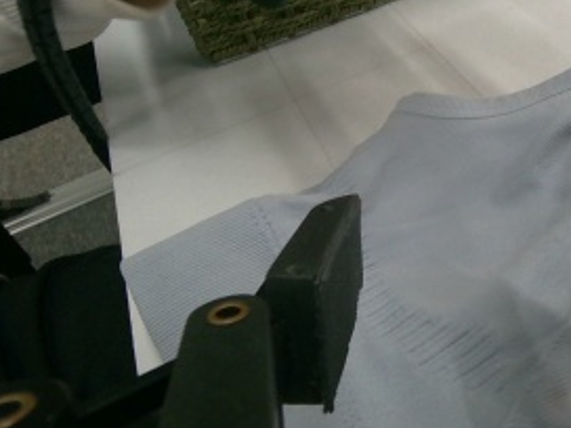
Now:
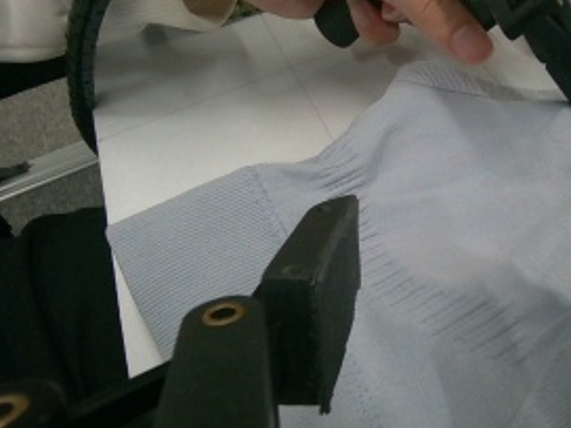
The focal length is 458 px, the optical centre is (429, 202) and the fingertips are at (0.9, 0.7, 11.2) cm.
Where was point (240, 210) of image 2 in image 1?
[246, 242]
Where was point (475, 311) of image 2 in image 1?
[459, 339]
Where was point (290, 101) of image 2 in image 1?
[293, 134]
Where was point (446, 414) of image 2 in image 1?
out of view
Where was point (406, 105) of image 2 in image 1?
[403, 135]
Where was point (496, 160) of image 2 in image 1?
[489, 183]
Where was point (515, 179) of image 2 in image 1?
[506, 202]
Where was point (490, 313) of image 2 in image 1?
[473, 341]
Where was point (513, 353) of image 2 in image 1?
[492, 382]
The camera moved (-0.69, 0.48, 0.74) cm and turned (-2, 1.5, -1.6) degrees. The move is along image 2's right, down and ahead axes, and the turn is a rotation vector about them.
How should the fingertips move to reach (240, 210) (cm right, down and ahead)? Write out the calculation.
In image 1: (246, 242)
Lens distortion: small
With the camera's turn undone = (246, 242) rotated by (2, -1.5, 1.6) degrees = (232, 221)
Parallax in y = 221 - 210 = 11 px
Pixels from centre = 221 - 202 = 19 px
Depth = (focal length * move down - pixels from centre * move ahead) / parallax = (458 * 0.48 - 19 * 0.74) / 11 = (219.84 - 14.06) / 11 = 205.78 / 11 = 18.7 cm
Right of the camera = (x - centre x) * depth / focal length = (240 - 429) * 18.7 / 458 = -7.7 cm
Down from the camera = (y - centre y) * depth / focal length = (210 - 202) * 18.7 / 458 = 0.3 cm
Offset = (right, down, depth) - fingertips = (-7.7, 0.3, 18.7) - (0.9, 0.7, 11.2) = (-8.6, -0.4, 7.5) cm
Between the fingers? no
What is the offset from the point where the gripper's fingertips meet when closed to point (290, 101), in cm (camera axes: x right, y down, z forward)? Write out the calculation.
In image 1: (293, 134)
Lens distortion: small
With the camera's turn undone = (293, 134) rotated by (2, -1.5, 1.6) degrees = (281, 113)
Parallax in y = 113 - 101 = 12 px
Pixels from centre = 113 - 202 = -89 px
Depth = (focal length * move down - pixels from centre * move ahead) / parallax = (458 * 0.48 - (-89) * 0.74) / 12 = (219.84 - (-65.86)) / 12 = 285.7 / 12 = 23.8 cm
Right of the camera = (x - centre x) * depth / focal length = (290 - 429) * 23.8 / 458 = -7.2 cm
Down from the camera = (y - centre y) * depth / focal length = (101 - 202) * 23.8 / 458 = -5.2 cm
Offset = (right, down, depth) - fingertips = (-7.2, -5.2, 23.8) - (0.9, 0.7, 11.2) = (-8.1, -5.9, 12.6) cm
Between the fingers? no
